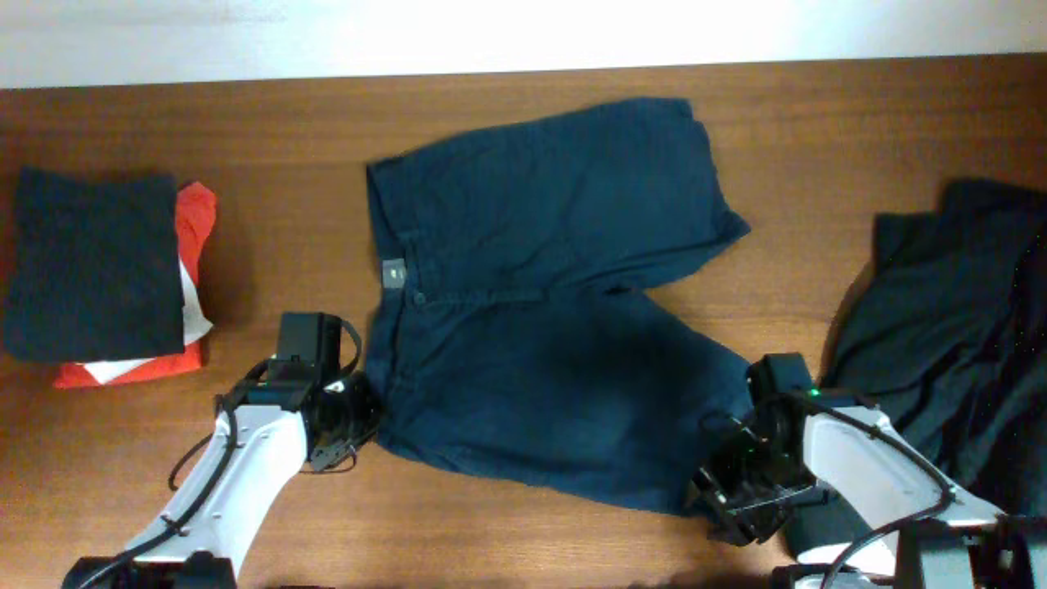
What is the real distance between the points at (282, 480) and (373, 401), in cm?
22.2
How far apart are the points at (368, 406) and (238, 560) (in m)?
0.315
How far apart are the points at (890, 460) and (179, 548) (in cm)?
48.7
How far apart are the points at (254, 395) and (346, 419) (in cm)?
14.1
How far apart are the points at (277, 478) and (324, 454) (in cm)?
22.6
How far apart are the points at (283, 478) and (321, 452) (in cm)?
21.4
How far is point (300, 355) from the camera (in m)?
0.696
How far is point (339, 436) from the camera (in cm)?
74.5
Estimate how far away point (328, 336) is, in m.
0.725
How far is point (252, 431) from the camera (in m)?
0.573
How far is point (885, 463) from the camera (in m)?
0.544
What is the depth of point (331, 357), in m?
0.724
